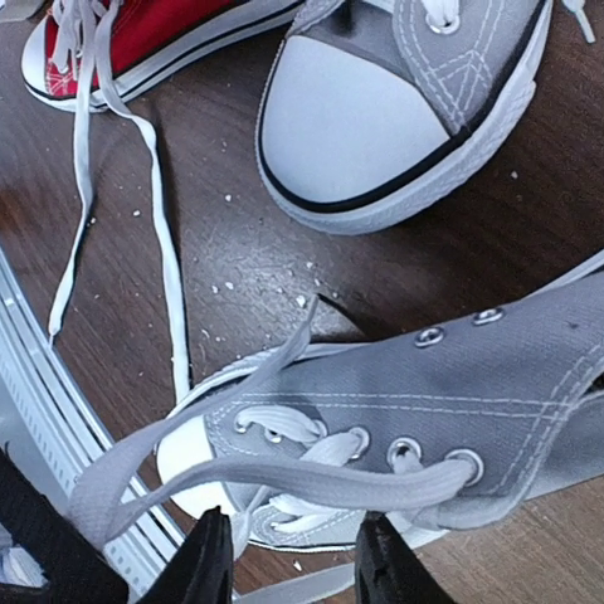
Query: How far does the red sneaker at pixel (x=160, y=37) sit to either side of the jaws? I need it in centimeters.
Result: Left by 6.3 centimeters
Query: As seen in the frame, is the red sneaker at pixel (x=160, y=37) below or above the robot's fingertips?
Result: Above
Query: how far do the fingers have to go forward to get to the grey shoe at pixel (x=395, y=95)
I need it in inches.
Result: ~2.3 inches
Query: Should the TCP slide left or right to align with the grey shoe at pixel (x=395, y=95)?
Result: Right
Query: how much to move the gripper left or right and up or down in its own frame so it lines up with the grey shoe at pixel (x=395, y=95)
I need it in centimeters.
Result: Right by 2.9 centimeters and up by 9.6 centimeters
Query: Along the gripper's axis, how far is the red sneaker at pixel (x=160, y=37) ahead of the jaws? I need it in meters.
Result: ~0.147 meters
